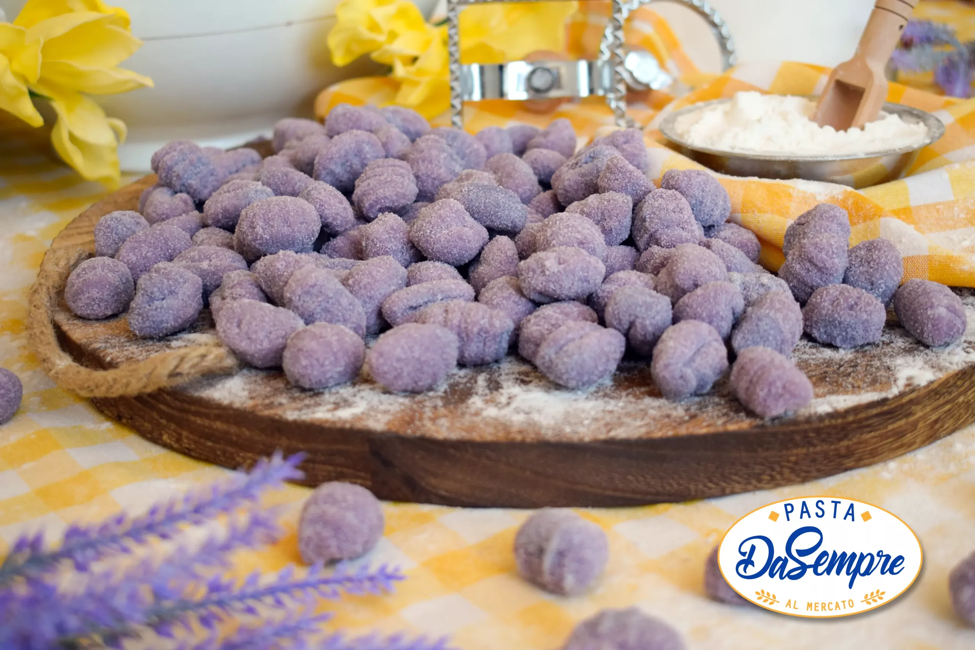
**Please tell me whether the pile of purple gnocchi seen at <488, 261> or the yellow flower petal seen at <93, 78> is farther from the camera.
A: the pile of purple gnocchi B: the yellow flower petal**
B

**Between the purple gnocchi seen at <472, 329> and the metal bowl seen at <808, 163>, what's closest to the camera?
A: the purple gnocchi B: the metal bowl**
A

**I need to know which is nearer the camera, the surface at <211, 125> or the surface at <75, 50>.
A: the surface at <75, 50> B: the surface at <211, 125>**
A

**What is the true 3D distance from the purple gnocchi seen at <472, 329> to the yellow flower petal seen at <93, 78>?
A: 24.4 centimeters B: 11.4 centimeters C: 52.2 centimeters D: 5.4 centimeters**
A

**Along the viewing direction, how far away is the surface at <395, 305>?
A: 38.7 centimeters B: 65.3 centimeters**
A

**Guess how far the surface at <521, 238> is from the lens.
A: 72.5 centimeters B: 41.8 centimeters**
B

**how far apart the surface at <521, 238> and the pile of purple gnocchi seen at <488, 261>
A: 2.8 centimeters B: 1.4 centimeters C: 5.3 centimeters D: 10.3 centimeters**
B

